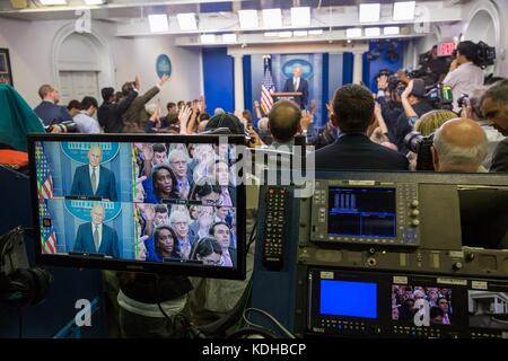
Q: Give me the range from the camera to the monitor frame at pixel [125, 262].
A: 5.9 ft
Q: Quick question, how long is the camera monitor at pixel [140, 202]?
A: 1.8 ft
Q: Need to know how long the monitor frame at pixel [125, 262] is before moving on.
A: 1.9 ft
